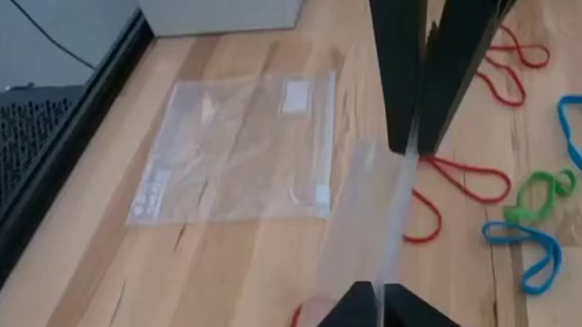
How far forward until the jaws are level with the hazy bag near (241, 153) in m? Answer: 0.268 m.
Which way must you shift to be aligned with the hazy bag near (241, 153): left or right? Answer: Left.
